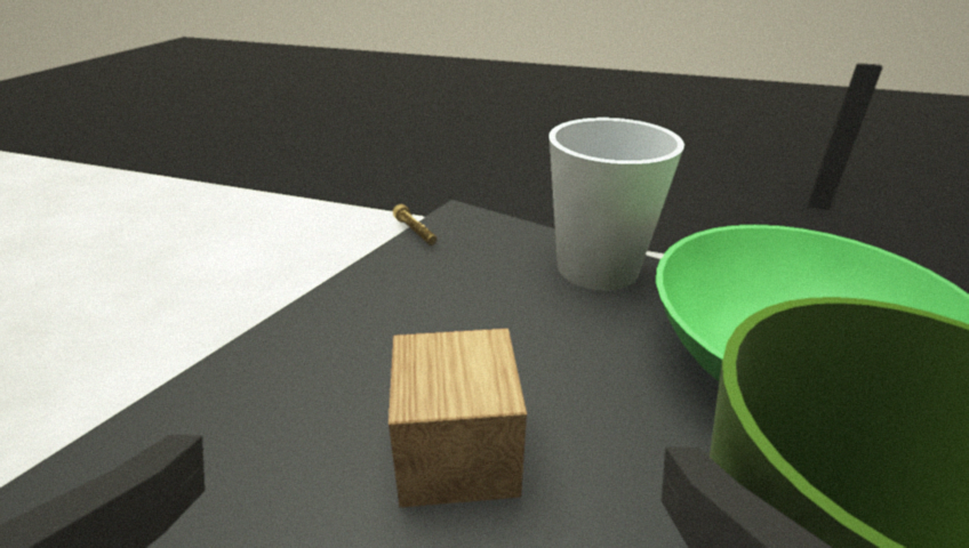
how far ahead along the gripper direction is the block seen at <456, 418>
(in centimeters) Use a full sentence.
Ignoring sideways offset, the block seen at <456, 418> is ahead of the fingertips along the tool axis by 6.7 cm.
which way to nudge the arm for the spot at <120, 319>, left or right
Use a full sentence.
Horizontally, the spot at <120, 319> is offset from the gripper to the left.
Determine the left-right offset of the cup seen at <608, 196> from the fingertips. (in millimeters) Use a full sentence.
The left/right displacement of the cup seen at <608, 196> relative to the tool tip is 79 mm right.
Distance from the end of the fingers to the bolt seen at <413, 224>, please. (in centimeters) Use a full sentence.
Distance from the claw tips to the bolt seen at <413, 224> is estimated at 28.8 cm.
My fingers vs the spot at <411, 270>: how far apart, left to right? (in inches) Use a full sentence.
In the left-right direction, the spot at <411, 270> is displaced from the claw by 1.4 in left.
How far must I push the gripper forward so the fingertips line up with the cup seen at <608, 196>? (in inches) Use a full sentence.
In the pointing direction, the distance still to close between the jaws and the cup seen at <608, 196> is 7.4 in.
